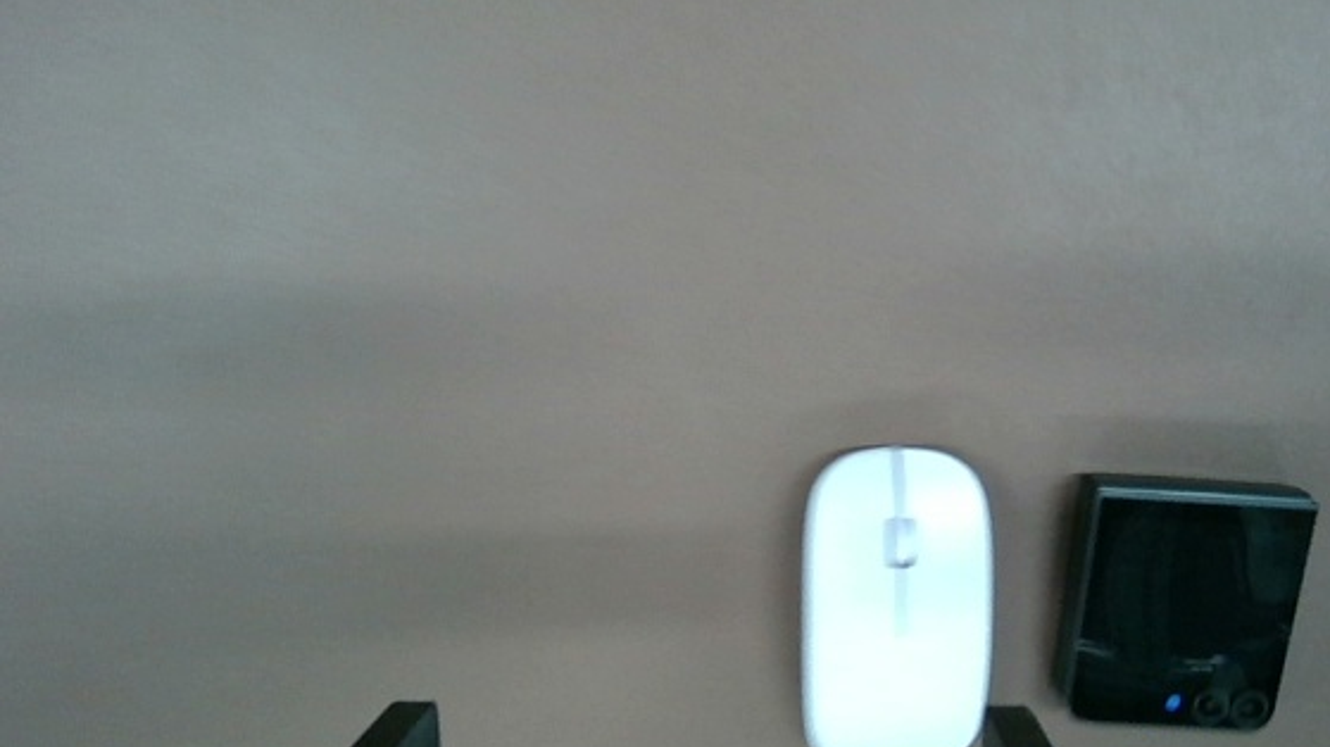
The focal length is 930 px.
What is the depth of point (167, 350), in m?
0.294
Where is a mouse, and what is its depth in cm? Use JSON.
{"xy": [895, 624], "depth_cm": 29.1}
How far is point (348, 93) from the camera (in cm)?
27.9
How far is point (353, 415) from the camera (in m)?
0.299
